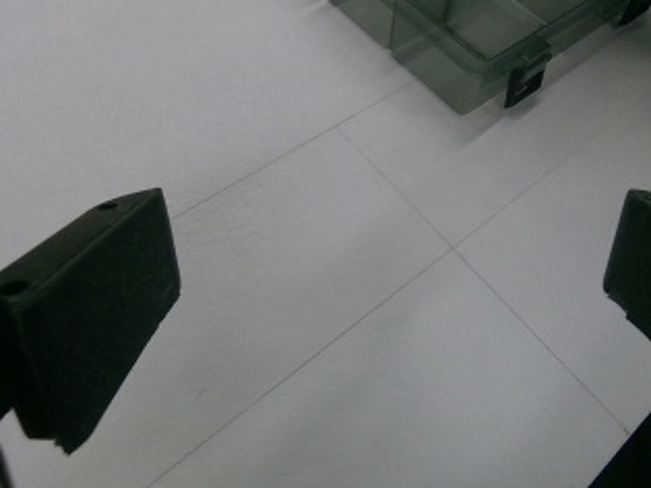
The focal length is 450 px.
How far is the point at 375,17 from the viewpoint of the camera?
0.852 ft

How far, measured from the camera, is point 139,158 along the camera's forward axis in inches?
9.29

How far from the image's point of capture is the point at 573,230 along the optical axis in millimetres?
218

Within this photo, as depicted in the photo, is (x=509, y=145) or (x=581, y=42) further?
(x=581, y=42)

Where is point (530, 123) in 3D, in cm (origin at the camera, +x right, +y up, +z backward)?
(11.7, 6.9, -24.8)

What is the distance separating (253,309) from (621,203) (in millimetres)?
197

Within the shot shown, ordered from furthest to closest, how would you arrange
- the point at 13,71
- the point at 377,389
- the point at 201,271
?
the point at 13,71
the point at 201,271
the point at 377,389

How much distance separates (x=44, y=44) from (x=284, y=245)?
0.191 meters

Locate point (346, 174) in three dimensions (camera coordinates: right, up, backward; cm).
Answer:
(1.1, 3.6, -23.2)

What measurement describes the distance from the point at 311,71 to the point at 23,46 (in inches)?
6.44

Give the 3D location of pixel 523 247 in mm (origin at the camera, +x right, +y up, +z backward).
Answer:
(98, -2, -214)

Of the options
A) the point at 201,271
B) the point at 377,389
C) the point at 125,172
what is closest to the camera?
the point at 377,389

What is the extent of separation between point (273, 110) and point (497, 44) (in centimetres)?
13.5

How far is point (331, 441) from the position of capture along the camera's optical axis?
0.176 m

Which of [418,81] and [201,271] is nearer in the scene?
[201,271]

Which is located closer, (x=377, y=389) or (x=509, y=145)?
(x=377, y=389)

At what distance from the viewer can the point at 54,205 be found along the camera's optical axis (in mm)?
223

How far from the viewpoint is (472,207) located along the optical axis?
0.733 ft

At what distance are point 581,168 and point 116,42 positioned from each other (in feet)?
0.905

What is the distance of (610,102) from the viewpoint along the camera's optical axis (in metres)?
0.256

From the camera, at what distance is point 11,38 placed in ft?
0.891

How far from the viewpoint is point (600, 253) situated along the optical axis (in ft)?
0.697

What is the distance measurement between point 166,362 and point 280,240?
2.82 inches
